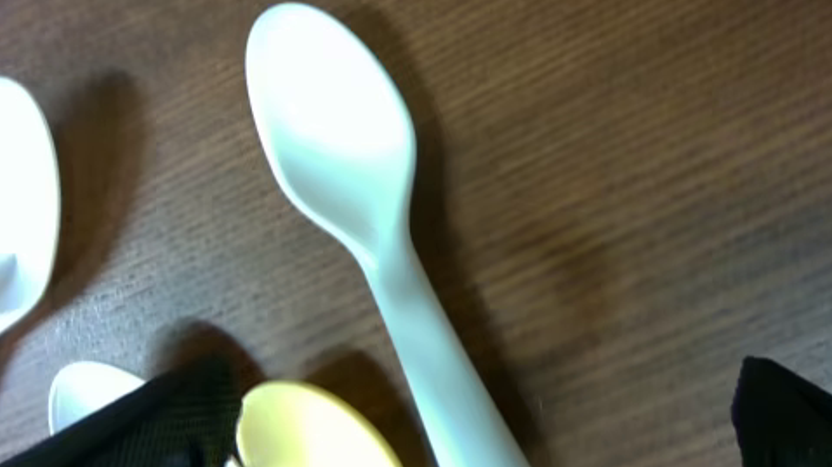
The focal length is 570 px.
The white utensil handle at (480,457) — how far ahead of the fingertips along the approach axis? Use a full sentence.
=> Moving straight along its axis, the tool tip reaches the level of the white utensil handle at (480,457) after 1.4 cm.
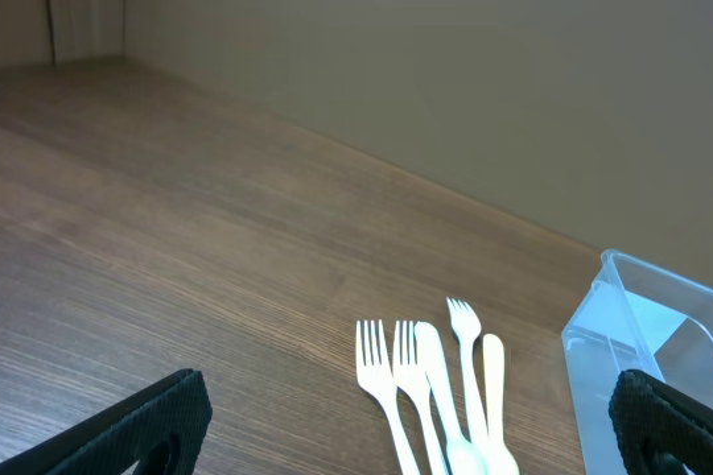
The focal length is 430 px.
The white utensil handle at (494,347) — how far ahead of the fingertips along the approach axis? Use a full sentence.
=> Moving straight along its axis, the tool tip reaches the level of the white utensil handle at (494,347) after 21.9 cm.
